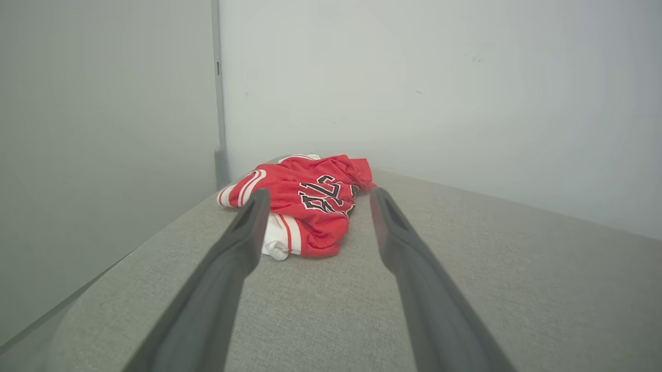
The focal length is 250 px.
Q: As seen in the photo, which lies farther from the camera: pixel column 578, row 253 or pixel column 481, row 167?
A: pixel column 481, row 167
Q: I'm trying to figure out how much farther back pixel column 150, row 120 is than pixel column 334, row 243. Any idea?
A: 0.322 meters
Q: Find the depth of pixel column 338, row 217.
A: 0.311 meters
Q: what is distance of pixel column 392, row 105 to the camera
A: 0.664 meters
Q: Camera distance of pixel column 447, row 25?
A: 0.563 meters
